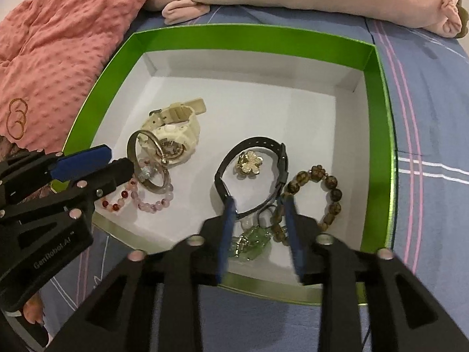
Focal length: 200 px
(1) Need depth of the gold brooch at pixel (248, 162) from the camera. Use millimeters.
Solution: 175 mm
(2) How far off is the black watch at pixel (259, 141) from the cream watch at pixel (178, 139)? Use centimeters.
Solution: 7.1 cm
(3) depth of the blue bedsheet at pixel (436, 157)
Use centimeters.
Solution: 17.8 cm
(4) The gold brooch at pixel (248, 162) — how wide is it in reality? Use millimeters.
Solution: 20 mm
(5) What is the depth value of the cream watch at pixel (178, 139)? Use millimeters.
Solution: 166 mm
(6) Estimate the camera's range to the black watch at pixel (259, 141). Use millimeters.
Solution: 175 mm
